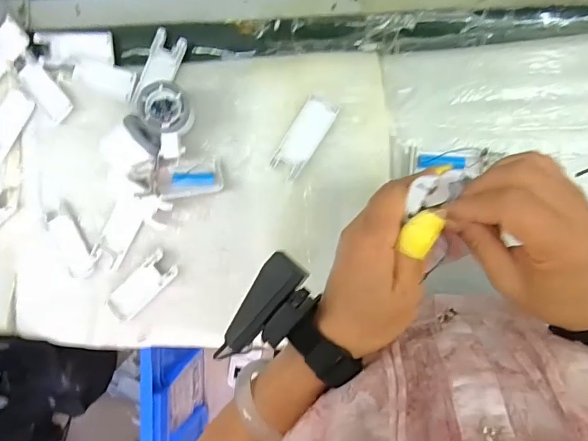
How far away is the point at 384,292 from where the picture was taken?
0.839ft

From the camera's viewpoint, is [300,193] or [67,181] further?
[67,181]

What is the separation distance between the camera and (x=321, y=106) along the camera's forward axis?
501mm

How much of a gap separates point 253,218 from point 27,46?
0.378 meters

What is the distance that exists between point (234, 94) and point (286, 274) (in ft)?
1.021

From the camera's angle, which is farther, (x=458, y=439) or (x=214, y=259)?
(x=214, y=259)

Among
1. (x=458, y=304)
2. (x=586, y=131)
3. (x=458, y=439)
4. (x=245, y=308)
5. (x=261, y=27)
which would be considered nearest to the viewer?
(x=458, y=439)

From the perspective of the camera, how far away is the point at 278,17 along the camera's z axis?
51.9 cm

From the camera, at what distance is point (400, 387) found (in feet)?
0.810

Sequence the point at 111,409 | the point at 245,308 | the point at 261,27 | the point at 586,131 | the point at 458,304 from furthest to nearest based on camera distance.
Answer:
the point at 111,409 → the point at 261,27 → the point at 586,131 → the point at 458,304 → the point at 245,308

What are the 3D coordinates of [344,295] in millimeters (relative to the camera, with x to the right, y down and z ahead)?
(32, 48, 271)

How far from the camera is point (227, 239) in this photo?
0.530 metres

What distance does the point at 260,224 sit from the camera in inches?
20.51

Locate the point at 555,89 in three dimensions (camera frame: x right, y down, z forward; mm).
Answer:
(287, -144, 467)

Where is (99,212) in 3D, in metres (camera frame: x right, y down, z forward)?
(-0.254, -0.010, 0.556)

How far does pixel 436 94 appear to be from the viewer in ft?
1.604

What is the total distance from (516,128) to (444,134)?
0.080 meters

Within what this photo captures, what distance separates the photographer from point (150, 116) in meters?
0.489

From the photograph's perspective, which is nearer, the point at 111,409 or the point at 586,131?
the point at 586,131

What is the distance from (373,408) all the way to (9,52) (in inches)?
24.59

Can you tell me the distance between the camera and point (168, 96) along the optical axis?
487 mm

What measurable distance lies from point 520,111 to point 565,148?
0.205 feet

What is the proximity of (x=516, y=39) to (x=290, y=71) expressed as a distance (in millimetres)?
257
